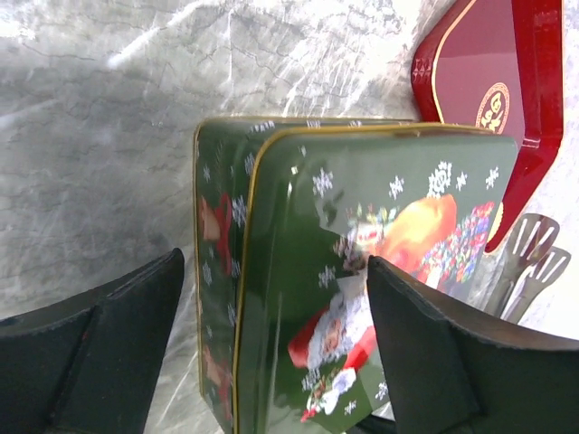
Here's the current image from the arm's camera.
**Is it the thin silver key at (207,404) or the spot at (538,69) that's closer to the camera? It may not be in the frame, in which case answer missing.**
missing

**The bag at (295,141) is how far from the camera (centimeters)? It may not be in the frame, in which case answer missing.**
missing

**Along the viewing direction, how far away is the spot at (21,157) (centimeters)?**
12.4 centimetres

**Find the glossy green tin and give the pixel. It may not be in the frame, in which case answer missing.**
(362,163)

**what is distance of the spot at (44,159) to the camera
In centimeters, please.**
12.9 centimetres

